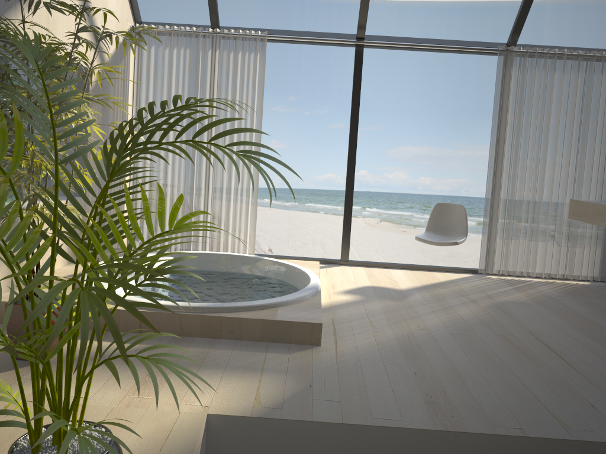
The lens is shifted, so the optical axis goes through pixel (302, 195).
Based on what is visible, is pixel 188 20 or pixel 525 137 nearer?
pixel 525 137

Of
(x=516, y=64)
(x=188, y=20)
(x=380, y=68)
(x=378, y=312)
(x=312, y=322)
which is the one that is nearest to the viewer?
(x=312, y=322)

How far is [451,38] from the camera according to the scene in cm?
1455

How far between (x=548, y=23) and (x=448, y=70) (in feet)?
9.05

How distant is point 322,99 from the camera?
1502 centimetres

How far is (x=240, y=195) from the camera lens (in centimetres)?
487

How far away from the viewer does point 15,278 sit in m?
1.20

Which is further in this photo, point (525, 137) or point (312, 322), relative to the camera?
point (525, 137)

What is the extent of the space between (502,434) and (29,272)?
68.8 inches

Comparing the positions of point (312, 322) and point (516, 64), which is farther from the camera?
point (516, 64)

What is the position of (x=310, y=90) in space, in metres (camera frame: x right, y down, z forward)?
(0.23, -3.02, 14.98)

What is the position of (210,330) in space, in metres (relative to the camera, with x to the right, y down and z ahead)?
(-0.49, 0.72, 2.80)

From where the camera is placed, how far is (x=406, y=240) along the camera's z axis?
15123 mm

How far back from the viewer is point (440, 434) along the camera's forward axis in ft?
6.50

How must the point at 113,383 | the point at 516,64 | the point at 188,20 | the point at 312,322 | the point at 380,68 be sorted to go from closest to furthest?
the point at 113,383
the point at 312,322
the point at 516,64
the point at 188,20
the point at 380,68

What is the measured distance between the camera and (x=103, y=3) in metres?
4.08

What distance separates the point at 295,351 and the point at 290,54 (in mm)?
13071

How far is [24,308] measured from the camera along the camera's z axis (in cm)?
123

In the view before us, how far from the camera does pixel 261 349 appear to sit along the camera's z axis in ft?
8.86

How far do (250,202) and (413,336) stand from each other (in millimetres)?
2254

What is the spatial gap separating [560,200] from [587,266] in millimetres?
657

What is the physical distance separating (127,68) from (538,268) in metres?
4.17

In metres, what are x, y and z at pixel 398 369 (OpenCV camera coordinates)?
(0.47, 0.85, 2.55)
